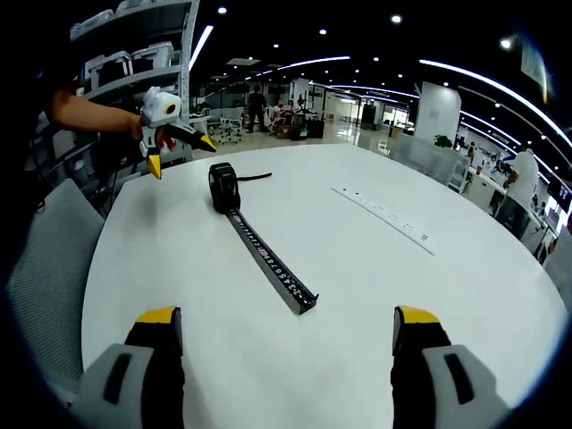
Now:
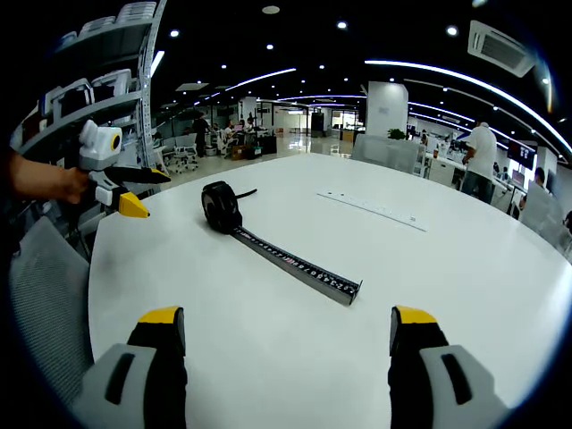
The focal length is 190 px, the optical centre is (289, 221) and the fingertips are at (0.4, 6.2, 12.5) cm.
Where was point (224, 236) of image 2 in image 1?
[220, 215]
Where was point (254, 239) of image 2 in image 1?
[242, 224]
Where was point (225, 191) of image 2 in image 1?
[227, 173]
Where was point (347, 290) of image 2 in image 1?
[301, 299]
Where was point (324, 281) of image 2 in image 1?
[284, 283]
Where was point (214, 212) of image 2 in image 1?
[214, 191]
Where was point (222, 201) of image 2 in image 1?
[222, 183]
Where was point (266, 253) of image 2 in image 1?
[247, 240]
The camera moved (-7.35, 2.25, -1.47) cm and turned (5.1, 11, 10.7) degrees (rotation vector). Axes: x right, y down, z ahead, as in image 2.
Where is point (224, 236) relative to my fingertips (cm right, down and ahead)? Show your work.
Match in image 1: (220, 215)
Lens distortion: small
Corrected for the turn = (220, 215) rotated by (-5.1, -11, -10.7) degrees = (177, 250)
Disparity in x = 177 - 224 = -47 px
Pixels from centre = 177 - 289 = -112 px
Depth = (focal length × move right - pixels from centre × move ahead) / disparity = (190 × (-7.35) - (-112) × (-1.47)) / (-47) = (-1396.5 - 164.64) / (-47) = -1561.14 / (-47) = 33.2 cm
Right of the camera ≈ -11.8 cm
Down from the camera ≈ 2.7 cm
From the fingertips = (right, down, depth) - fingertips = (-11.8, 2.7, 33.2) - (0.4, 6.2, 12.5) = (-12.2, -3.5, 20.7) cm
Between the fingers? no
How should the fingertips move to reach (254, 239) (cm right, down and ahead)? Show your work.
Match in image 1: (242, 224)
Lens distortion: small
Corrected for the turn = (242, 224) rotated by (-5.1, -11, -10.7) degrees = (204, 255)
Disparity in x = 204 - 254 = -50 px
Pixels from centre = 204 - 289 = -85 px
Depth = (focal length × move right - pixels from centre × move ahead) / disparity = (190 × (-7.35) - (-85) × (-1.47)) / (-50) = (-1396.5 - 124.95) / (-50) = -1521.45 / (-50) = 30.4 cm
Right of the camera ≈ -5.7 cm
Down from the camera ≈ 3.0 cm
From the fingertips = (right, down, depth) - fingertips = (-5.7, 3.0, 30.4) - (0.4, 6.2, 12.5) = (-6.1, -3.2, 17.9) cm
Between the fingers? no
